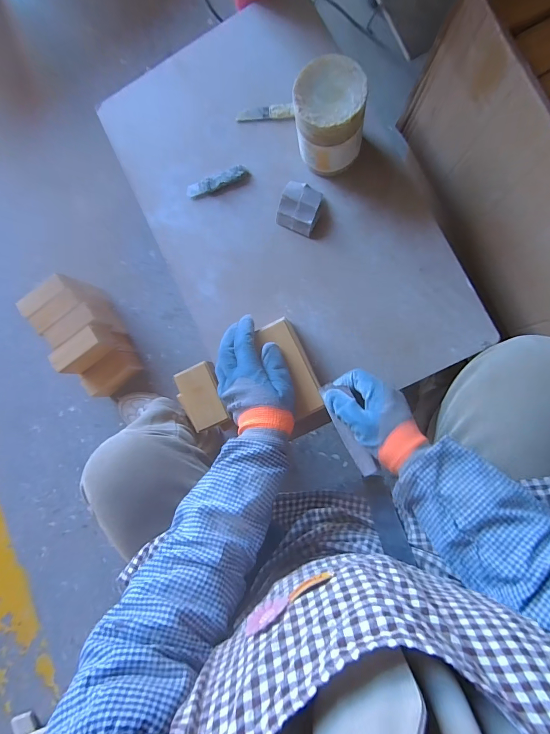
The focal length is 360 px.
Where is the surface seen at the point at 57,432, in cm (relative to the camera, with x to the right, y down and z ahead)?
(-59.2, 17.8, 99.3)

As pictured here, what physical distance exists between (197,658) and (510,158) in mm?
584

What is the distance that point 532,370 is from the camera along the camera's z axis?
0.372m

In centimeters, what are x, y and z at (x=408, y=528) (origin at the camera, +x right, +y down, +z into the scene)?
(15.9, 19.3, 43.5)

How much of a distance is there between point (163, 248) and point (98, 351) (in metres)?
0.400

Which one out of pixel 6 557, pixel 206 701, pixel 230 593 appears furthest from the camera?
pixel 6 557

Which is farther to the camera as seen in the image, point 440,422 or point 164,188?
point 164,188

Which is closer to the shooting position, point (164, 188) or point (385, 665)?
point (385, 665)

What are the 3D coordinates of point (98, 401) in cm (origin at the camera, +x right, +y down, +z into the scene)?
(-48.1, 9.5, 99.1)

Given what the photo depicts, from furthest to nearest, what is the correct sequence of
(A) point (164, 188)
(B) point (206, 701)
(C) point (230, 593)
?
1. (A) point (164, 188)
2. (C) point (230, 593)
3. (B) point (206, 701)

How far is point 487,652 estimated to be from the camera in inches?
8.87

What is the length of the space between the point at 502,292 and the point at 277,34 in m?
0.489

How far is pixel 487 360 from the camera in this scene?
0.414m

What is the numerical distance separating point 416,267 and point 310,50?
13.78 inches

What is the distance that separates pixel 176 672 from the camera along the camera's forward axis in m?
0.276

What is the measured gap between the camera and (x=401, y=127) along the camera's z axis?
0.551 metres

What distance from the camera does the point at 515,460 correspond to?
0.377m

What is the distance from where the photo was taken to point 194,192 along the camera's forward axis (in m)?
0.537

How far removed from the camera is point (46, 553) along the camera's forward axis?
3.246 ft

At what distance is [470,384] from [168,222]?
0.470m

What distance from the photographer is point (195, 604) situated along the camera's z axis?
0.316 meters

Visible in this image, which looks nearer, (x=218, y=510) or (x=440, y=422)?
(x=218, y=510)

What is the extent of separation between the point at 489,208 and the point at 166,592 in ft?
1.860
